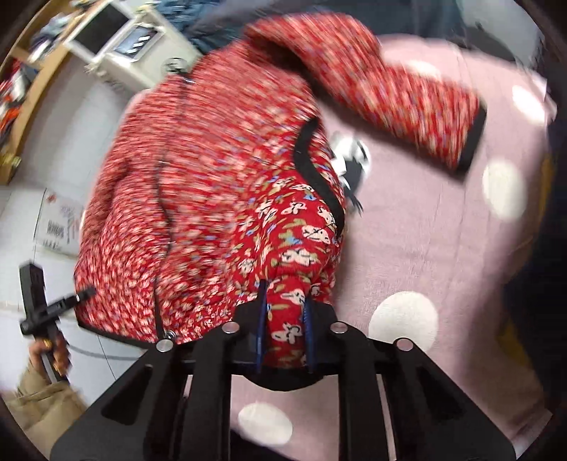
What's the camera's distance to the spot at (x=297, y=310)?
0.096 m
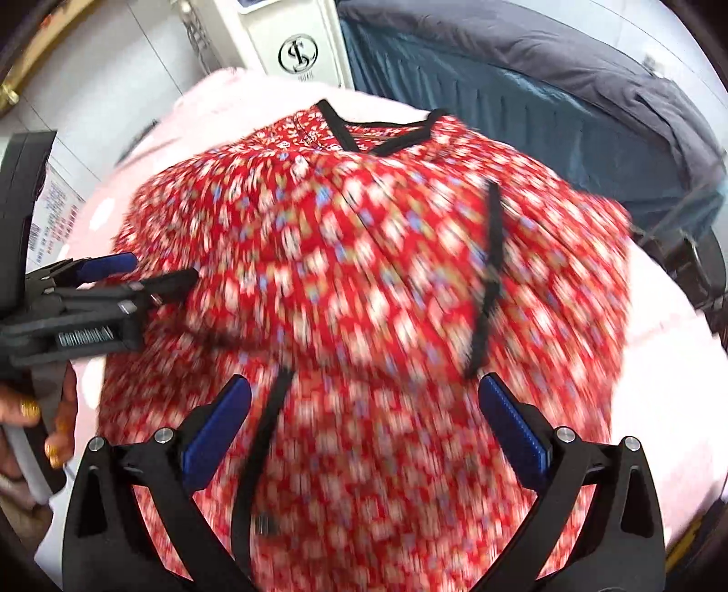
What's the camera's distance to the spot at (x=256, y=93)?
0.400 m
